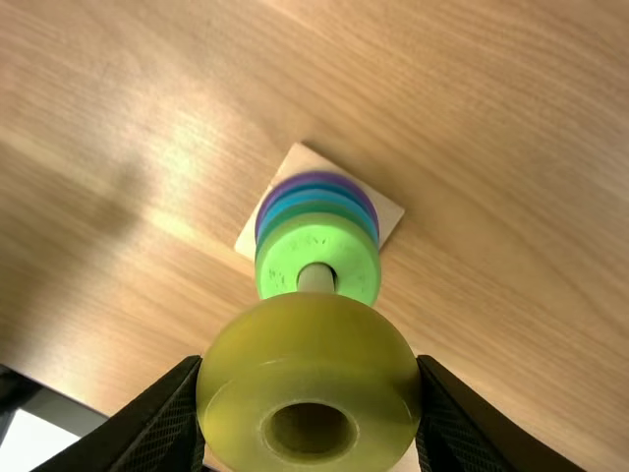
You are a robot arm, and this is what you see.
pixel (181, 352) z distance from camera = 30.5 cm.
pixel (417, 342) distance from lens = 29.6 cm.
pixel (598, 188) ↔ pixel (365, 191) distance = 16.3 cm.
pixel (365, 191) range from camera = 25.2 cm.
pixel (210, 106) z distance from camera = 25.6 cm.
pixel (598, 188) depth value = 26.0 cm.
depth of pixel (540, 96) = 24.7 cm.
